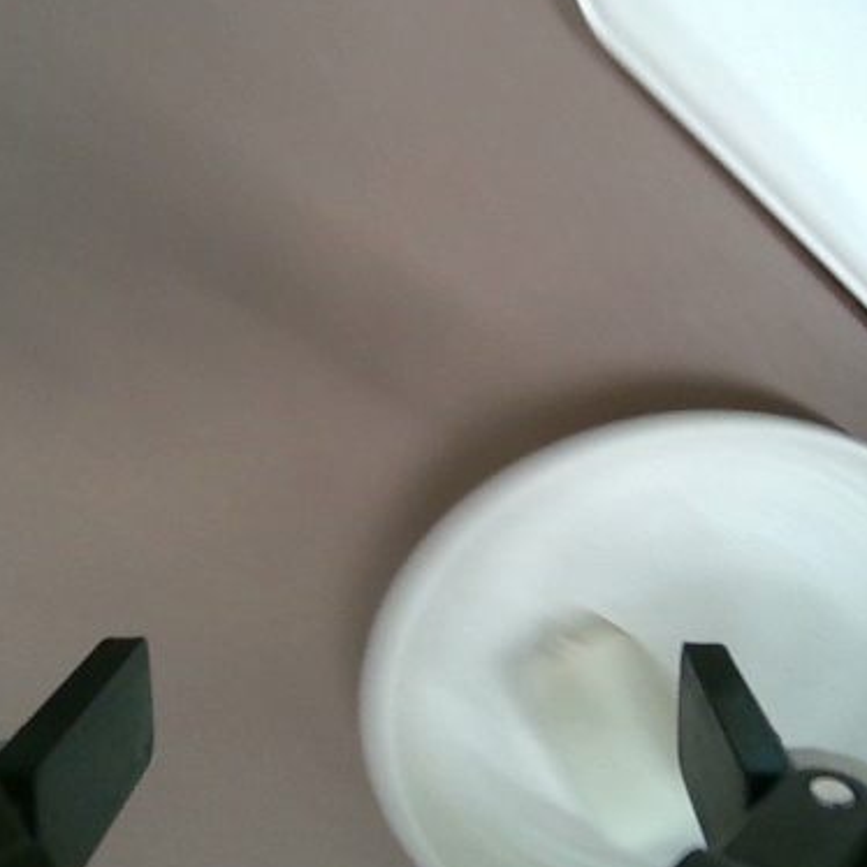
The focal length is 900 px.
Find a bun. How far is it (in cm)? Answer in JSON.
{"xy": [585, 680], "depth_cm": 28.2}
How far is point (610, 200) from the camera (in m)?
0.26
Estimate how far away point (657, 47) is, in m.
0.24
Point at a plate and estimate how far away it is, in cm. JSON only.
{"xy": [835, 555], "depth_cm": 27.3}
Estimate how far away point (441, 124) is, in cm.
25.3
